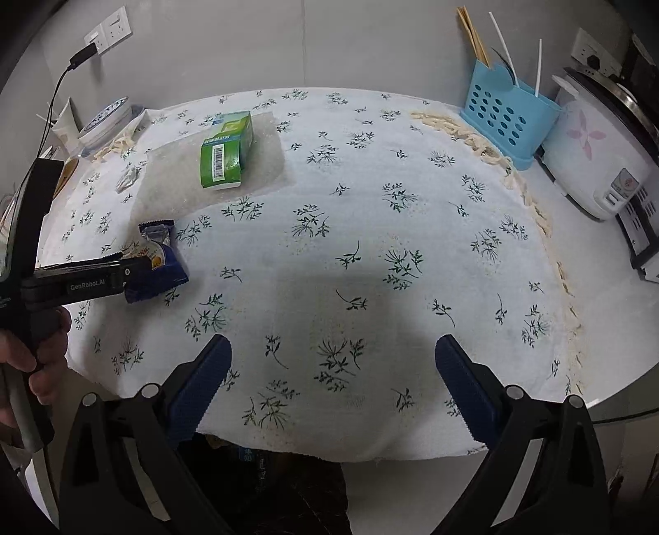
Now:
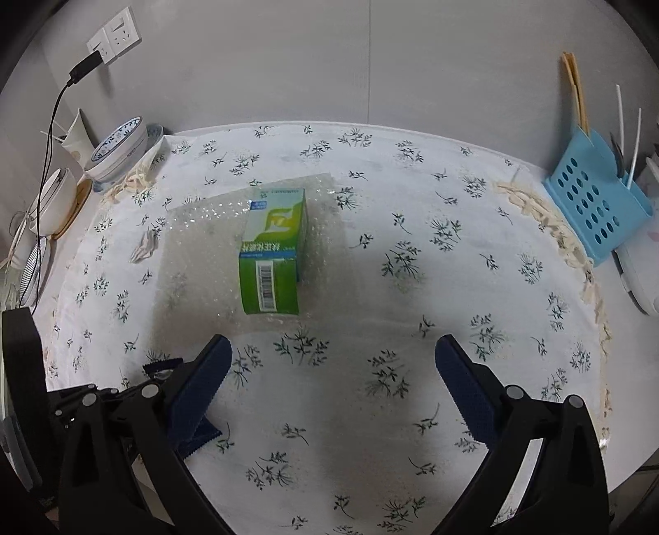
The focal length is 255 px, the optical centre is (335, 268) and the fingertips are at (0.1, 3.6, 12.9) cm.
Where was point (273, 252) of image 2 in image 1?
[225, 139]
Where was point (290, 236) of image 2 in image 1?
[237, 131]
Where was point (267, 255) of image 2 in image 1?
[221, 141]
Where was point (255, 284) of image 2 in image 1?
[210, 162]
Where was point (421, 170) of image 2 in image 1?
[344, 108]
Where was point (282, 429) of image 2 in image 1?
[220, 271]
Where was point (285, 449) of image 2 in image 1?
[222, 290]
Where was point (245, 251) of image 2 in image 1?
[206, 143]
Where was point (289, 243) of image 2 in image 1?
[236, 133]
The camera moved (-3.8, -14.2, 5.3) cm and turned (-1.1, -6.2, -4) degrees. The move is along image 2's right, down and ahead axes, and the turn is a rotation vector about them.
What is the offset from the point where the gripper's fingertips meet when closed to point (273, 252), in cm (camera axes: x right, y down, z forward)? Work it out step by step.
In image 1: (225, 139)
Lens distortion: too large to triangulate
Depth by eye: about 19.1 cm
Right of the camera: about -4.8 cm
Down from the camera: about -1.2 cm
From the fingertips = (right, down, depth) - fingertips = (-4.8, -1.2, 19.1) - (0.1, 3.6, 12.9) = (-4.9, -4.8, 6.2) cm
Would closing now pinch that exact spot? no
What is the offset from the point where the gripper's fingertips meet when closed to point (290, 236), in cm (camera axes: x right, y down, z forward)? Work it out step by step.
In image 1: (237, 131)
Lens distortion: too large to triangulate
Depth by eye: about 19.6 cm
Right of the camera = (x - centre x) * depth / focal length = (290 - 335) * 19.6 / 255 = -3.5 cm
Down from the camera = (y - centre y) * depth / focal length = (236 - 268) * 19.6 / 255 = -2.5 cm
From the fingertips = (right, down, depth) - fingertips = (-3.5, -2.5, 19.6) - (0.1, 3.6, 12.9) = (-3.6, -6.1, 6.7) cm
Would closing now pinch that exact spot? no
